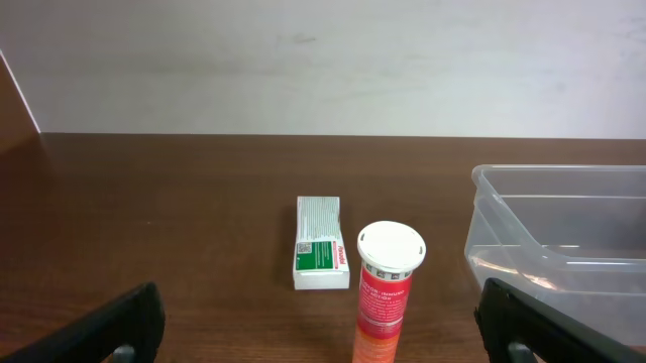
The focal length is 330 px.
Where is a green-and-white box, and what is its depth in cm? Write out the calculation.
Pixel: (321, 270)
Endpoints: (296, 243), (342, 243)
Size in the image = 342 - 296 = 46 px
True size ≈ 4.5 cm
Distance = focal length × true size / size in the image = 330 × 4.5 / 46 = 32.3 cm
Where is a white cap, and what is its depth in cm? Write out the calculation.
Pixel: (391, 243)
Endpoints: (358, 247), (425, 247)
Size in the image = 425 - 358 = 67 px
True size ≈ 3.3 cm
Distance = focal length × true size / size in the image = 330 × 3.3 / 67 = 16.3 cm
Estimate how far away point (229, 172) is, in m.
0.496
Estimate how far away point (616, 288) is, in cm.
21.6
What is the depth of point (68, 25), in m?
0.534
